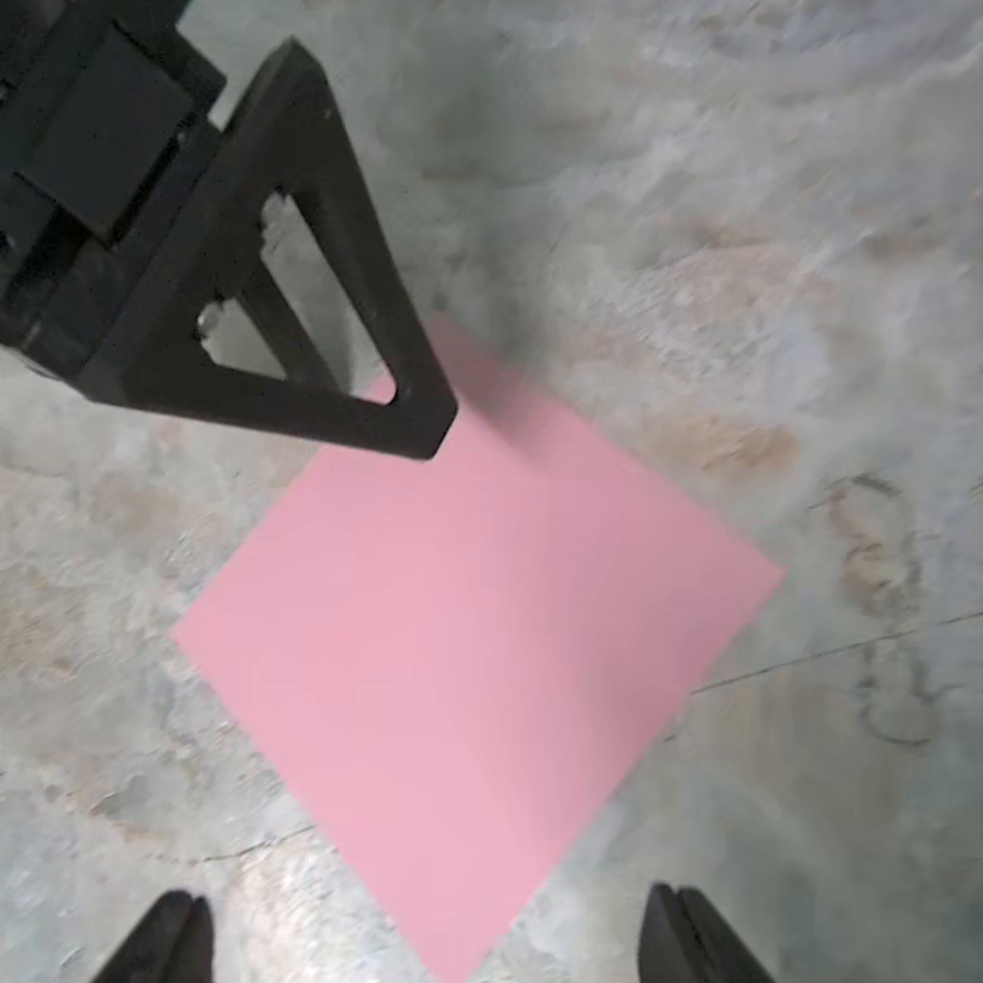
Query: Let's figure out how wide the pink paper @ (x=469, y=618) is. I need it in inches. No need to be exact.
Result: 5 in
